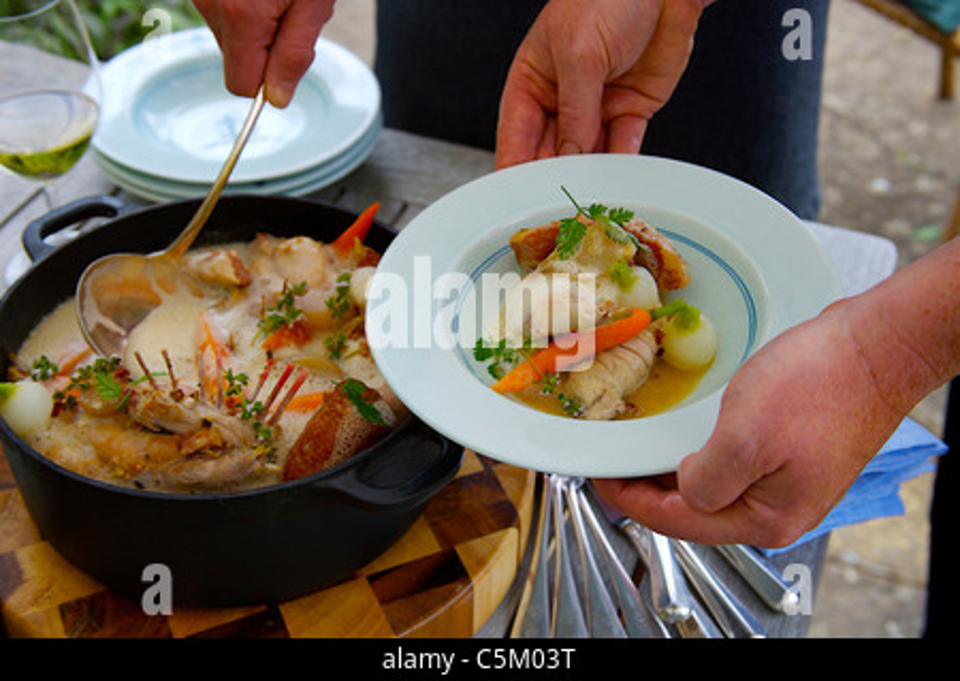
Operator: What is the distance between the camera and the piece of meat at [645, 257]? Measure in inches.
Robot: ~30.0 in
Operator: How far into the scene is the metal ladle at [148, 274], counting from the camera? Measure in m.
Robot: ~0.859 m
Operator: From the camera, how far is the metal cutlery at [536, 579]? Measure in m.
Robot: ~0.831 m
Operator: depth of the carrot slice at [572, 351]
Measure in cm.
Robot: ~73.8 cm
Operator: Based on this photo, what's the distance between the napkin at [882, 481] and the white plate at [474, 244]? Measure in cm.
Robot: ~29.7 cm
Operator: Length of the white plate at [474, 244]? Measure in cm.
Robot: ~25.2 cm
